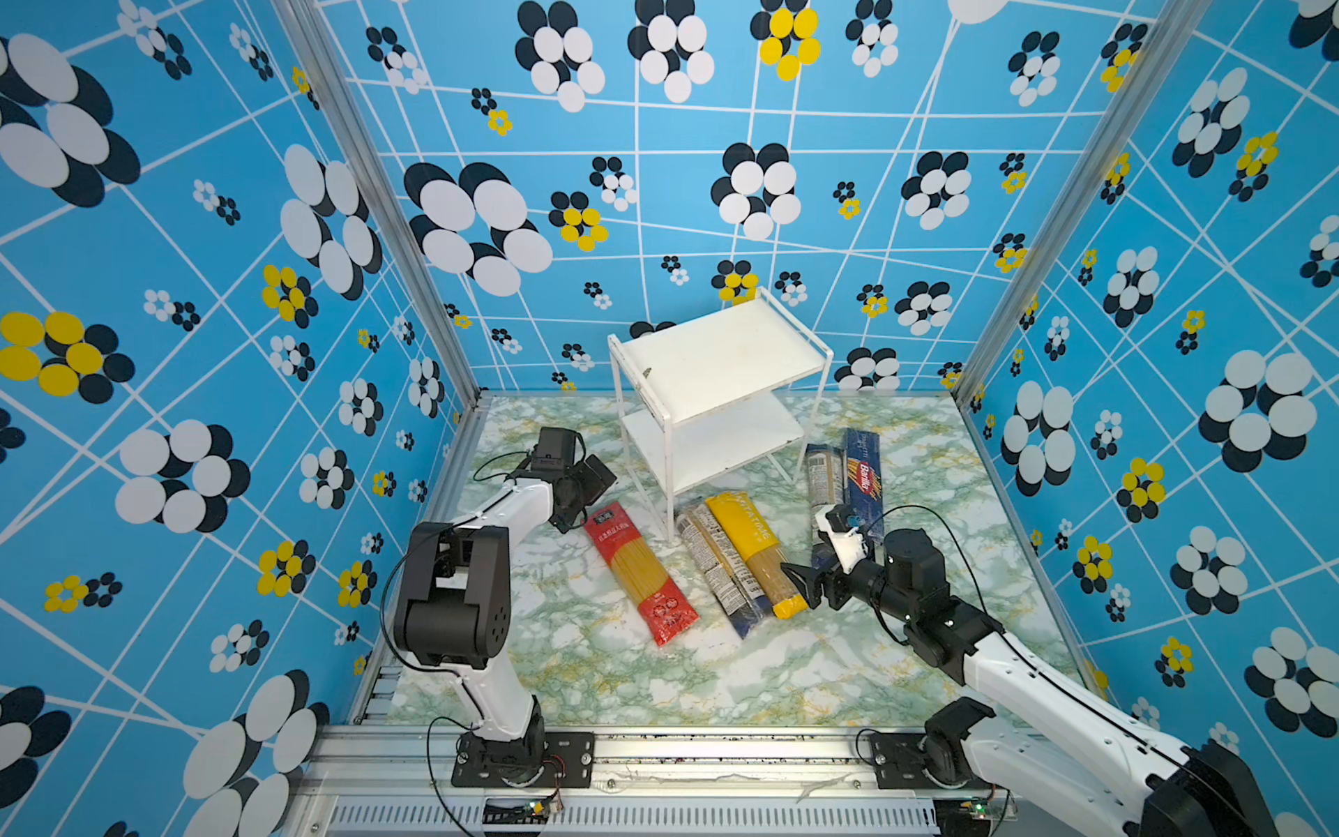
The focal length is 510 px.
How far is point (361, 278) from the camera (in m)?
0.865
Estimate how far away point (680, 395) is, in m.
0.766
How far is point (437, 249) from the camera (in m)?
0.981
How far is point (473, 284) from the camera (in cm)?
103.8
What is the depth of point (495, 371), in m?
1.222
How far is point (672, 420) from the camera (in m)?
0.727
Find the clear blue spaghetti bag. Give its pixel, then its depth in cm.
(706, 542), 94.2 cm
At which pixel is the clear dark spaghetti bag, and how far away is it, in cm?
(826, 464), 105.5 cm
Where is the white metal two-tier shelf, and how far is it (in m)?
(704, 395), 0.766 m
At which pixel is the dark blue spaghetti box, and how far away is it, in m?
(857, 444), 1.083 m
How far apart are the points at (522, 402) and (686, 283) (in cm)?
48.2
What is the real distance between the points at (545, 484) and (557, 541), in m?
0.334
